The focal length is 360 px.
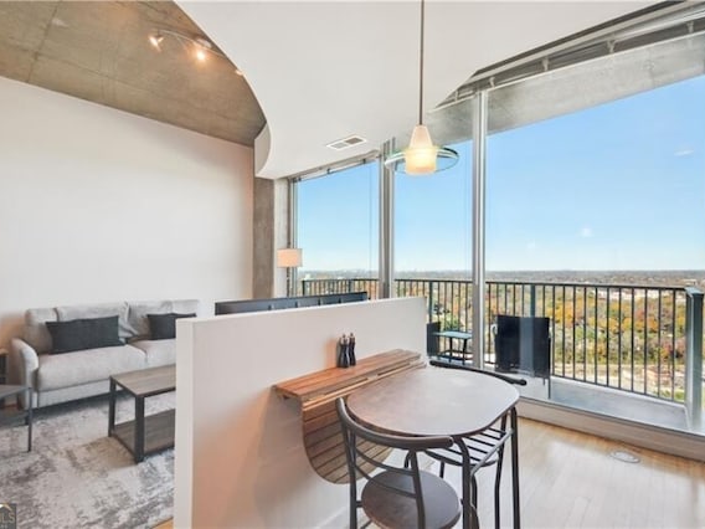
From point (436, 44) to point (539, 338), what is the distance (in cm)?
277

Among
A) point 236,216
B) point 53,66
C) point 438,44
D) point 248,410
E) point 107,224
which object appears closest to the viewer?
point 248,410

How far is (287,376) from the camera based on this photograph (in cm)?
171

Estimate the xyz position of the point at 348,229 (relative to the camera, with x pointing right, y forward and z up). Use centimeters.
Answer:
(-8, 531, 52)

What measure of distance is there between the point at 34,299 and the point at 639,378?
609cm

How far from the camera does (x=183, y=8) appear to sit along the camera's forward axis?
2.20m

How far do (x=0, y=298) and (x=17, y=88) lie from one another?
2296 millimetres

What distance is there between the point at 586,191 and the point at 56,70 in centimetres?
554

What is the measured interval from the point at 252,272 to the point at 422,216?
3164 millimetres

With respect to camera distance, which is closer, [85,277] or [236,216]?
[85,277]

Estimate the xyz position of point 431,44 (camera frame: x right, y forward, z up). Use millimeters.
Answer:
(540, 2544, 1528)

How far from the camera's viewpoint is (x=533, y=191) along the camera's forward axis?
3.56 meters

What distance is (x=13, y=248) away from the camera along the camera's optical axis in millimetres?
3760

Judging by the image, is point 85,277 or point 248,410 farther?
point 85,277

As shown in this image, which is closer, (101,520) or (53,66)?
(101,520)

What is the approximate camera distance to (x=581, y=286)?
11.2 ft

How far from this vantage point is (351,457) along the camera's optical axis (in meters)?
1.38

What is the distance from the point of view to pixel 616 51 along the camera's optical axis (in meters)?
3.00

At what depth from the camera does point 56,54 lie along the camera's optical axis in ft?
12.0

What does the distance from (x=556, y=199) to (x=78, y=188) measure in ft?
17.3

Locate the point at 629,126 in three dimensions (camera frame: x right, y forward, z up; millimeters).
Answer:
(2269, 3088, 1137)

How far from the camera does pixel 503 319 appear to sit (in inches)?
147

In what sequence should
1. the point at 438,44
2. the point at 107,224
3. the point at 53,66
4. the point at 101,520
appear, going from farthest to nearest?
the point at 107,224 > the point at 53,66 > the point at 438,44 > the point at 101,520
